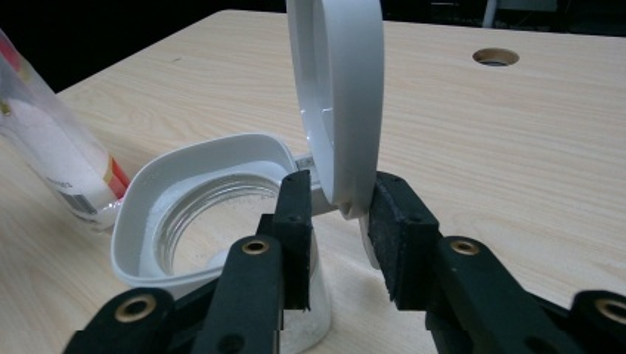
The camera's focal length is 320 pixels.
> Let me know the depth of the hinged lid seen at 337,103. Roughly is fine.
about 7 cm
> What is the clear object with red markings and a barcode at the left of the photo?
A plastic packet
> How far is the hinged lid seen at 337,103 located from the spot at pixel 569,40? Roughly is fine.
about 46 cm
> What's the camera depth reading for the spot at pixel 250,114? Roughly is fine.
about 36 cm
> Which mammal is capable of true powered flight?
The bat
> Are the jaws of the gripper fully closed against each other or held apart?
Held apart
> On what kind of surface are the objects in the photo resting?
They are resting on a light wood-grain tabletop.
